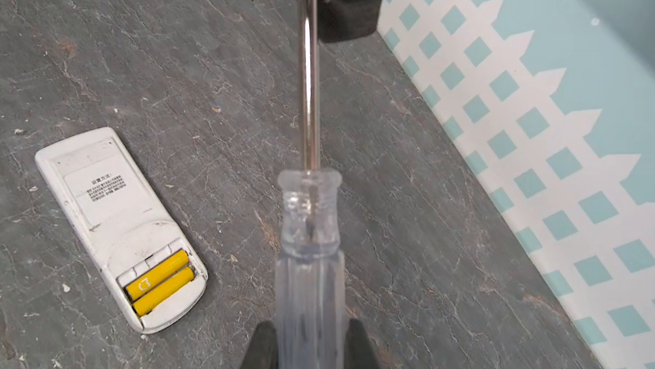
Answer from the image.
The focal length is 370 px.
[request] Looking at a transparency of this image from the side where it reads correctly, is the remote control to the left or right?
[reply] Left
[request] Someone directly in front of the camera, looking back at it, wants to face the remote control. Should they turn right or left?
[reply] Right
